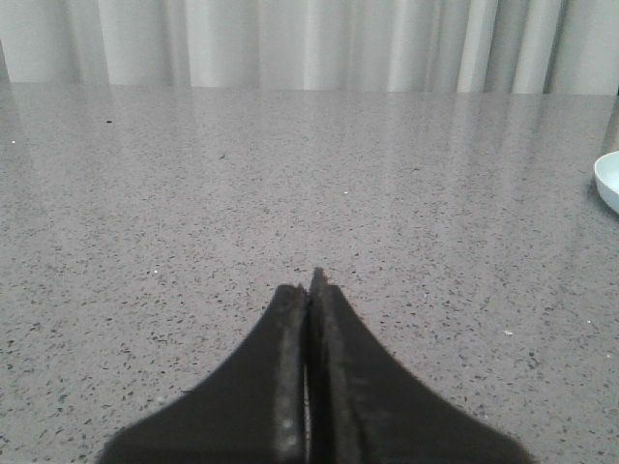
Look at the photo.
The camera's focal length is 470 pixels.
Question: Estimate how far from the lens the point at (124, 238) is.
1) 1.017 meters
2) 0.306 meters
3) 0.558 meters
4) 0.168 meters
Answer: 2

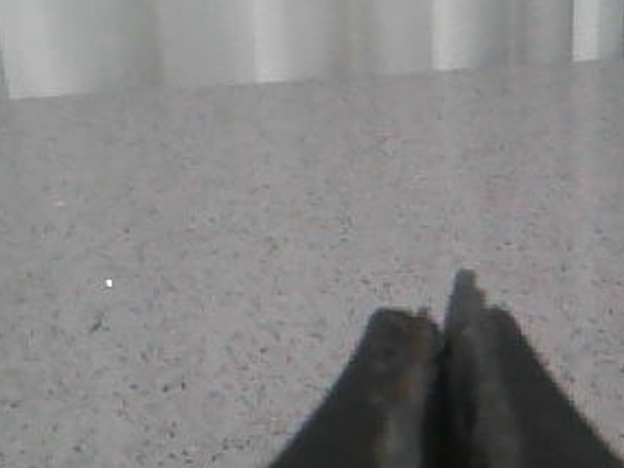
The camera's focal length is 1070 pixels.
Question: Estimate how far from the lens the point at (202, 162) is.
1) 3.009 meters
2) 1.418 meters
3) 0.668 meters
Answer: 3

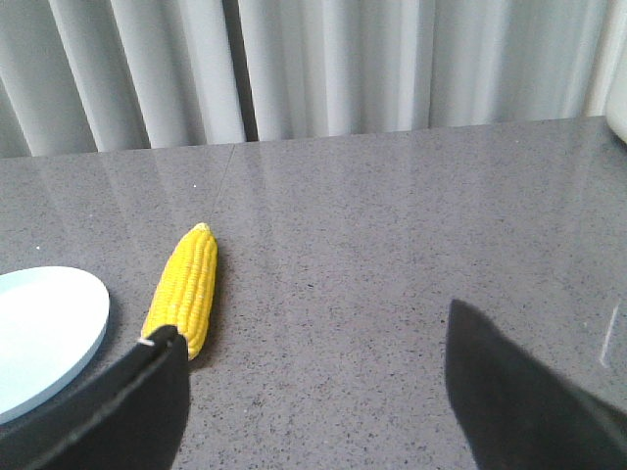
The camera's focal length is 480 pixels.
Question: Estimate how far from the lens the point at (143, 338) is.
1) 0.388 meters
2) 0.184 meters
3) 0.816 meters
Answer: 1

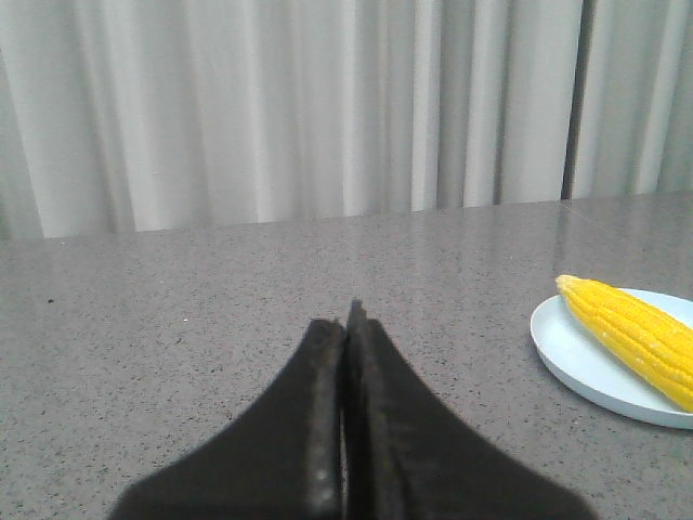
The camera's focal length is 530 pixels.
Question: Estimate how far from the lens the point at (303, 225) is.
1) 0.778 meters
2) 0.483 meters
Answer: 1

